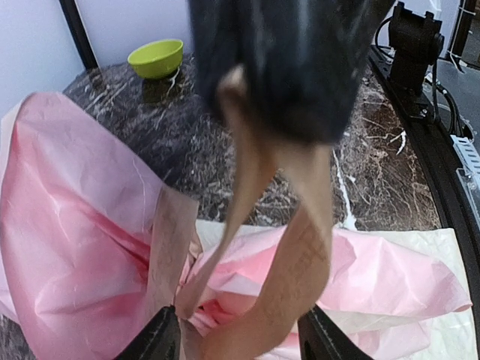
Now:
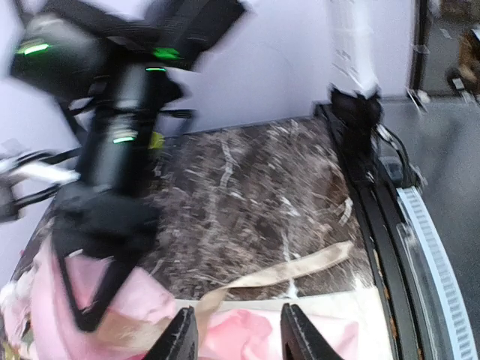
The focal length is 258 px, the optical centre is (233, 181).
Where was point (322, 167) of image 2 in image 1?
[372, 98]
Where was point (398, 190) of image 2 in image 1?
[451, 135]
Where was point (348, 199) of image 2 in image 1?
[403, 132]
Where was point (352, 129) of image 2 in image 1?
[408, 60]
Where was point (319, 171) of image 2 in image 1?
[368, 100]
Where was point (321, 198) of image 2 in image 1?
[374, 125]
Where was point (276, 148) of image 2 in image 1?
hidden
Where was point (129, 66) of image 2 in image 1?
out of view
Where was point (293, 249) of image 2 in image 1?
[348, 172]
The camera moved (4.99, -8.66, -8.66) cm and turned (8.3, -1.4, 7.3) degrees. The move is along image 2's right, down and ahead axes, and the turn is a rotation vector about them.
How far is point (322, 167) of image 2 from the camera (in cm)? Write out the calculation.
In image 1: (372, 98)
Lens distortion: too large to triangulate
Depth by eye ≈ 46.3 cm
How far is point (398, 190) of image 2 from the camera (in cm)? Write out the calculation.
In image 1: (451, 135)
Lens distortion: too large to triangulate
Depth by eye ≈ 38.3 cm
